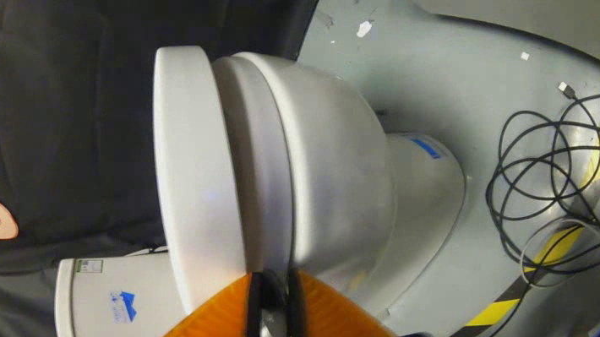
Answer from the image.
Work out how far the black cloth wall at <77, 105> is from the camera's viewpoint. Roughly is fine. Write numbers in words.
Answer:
Sixty-two centimetres.
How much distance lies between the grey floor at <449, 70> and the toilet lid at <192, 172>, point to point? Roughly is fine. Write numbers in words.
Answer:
Thirty-eight centimetres.
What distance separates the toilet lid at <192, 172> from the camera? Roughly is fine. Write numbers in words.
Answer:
Ten centimetres.
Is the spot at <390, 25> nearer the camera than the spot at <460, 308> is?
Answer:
No.
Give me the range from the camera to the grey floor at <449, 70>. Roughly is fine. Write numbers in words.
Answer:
Thirty-three centimetres.
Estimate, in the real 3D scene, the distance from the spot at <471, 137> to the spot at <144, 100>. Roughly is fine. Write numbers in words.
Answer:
Eighty-five centimetres.
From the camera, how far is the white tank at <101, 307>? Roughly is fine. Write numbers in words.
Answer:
Thirty-four centimetres.
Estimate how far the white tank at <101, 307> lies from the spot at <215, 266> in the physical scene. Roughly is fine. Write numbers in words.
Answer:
Forty-five centimetres.
